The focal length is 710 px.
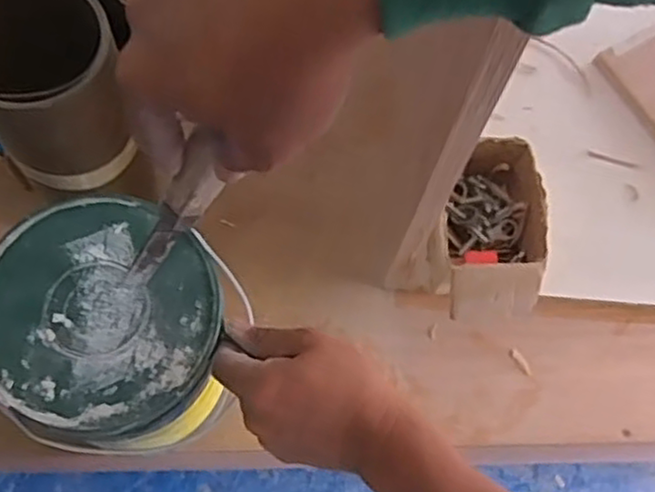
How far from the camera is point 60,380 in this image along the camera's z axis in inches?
18.25

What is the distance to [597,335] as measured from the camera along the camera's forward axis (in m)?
0.710

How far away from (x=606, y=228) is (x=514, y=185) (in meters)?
0.108

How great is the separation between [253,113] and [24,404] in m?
0.311

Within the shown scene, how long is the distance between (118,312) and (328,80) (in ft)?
1.018

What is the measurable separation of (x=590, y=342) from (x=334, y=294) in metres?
0.256

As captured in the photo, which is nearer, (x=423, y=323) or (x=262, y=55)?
(x=262, y=55)

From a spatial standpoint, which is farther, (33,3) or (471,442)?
(471,442)

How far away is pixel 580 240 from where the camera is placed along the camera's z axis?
0.722 metres

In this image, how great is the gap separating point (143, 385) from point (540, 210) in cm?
39.2

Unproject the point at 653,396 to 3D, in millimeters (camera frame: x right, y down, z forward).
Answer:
(315, 146, 692)

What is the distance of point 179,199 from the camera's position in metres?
0.371

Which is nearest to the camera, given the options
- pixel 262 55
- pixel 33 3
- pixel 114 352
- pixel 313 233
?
pixel 262 55

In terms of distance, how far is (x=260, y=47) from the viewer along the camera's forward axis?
222 millimetres

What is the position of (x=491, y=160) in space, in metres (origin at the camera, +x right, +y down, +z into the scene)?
(0.160, -0.083, 0.705)

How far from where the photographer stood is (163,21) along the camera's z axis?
0.803 feet

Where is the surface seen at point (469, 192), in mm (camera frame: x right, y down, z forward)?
(141, -53, 719)

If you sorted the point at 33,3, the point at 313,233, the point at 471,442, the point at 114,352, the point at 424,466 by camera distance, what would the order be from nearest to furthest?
the point at 424,466 < the point at 114,352 < the point at 33,3 < the point at 471,442 < the point at 313,233

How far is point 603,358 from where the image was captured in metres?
0.704

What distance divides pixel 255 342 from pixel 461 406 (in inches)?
10.89

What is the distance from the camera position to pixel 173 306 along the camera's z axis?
49.0 centimetres

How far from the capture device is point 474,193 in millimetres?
718
